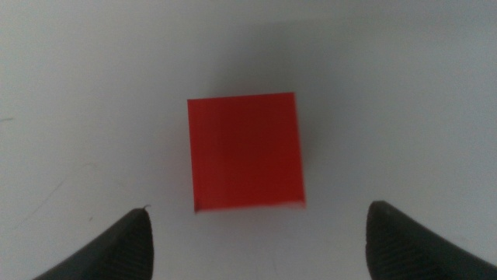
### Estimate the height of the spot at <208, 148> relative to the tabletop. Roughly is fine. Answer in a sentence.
It's 0.04 m up.

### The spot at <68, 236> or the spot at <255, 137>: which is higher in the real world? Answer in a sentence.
It's the spot at <255, 137>.

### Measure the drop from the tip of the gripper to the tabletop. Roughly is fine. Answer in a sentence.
The tips are 0.09 m up.

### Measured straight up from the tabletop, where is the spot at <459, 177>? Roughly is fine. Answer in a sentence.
It's 0.00 m up.

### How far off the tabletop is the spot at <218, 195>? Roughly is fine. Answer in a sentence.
Its height is 0.04 m.

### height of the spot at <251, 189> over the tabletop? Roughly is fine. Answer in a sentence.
Its height is 0.04 m.

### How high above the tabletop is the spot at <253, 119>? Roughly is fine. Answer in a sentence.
Its height is 0.04 m.

